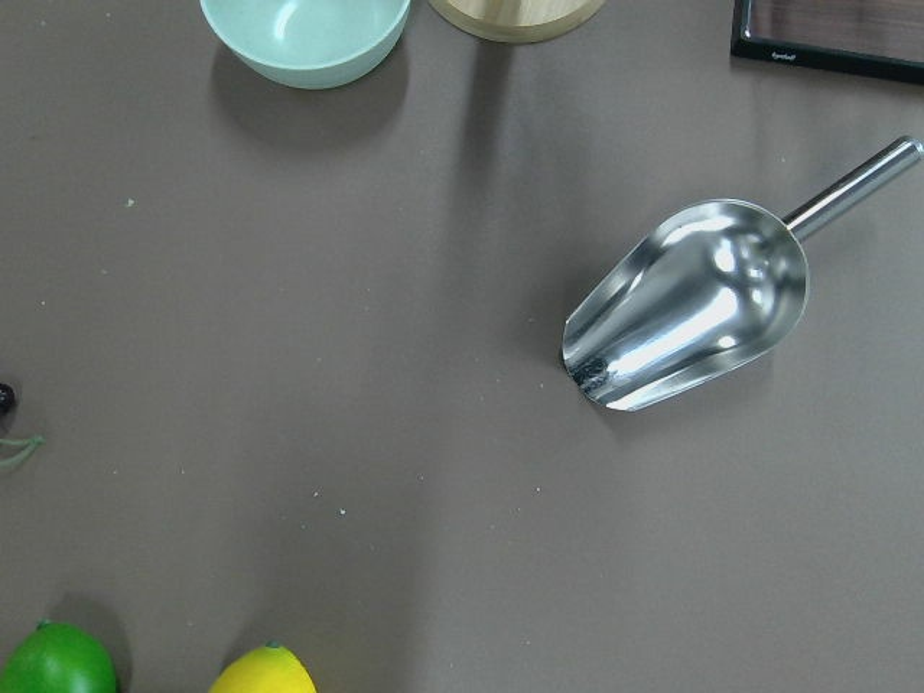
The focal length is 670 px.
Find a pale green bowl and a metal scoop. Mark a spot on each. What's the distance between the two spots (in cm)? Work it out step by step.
Pale green bowl: pixel (305, 35), depth: about 46.3 cm
Metal scoop: pixel (693, 306), depth: about 40.1 cm
Offset in the image plane: about 31.4 cm
Depth offset = 46.3 - 40.1 = 6.2 cm
Distance = sqrt(offset in the image plane^2 + depth offset^2) = sqrt(31.4^2 + 6.2^2) = 32.0 cm
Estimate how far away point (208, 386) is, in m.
0.42
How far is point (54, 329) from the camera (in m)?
0.42
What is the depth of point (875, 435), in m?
0.41
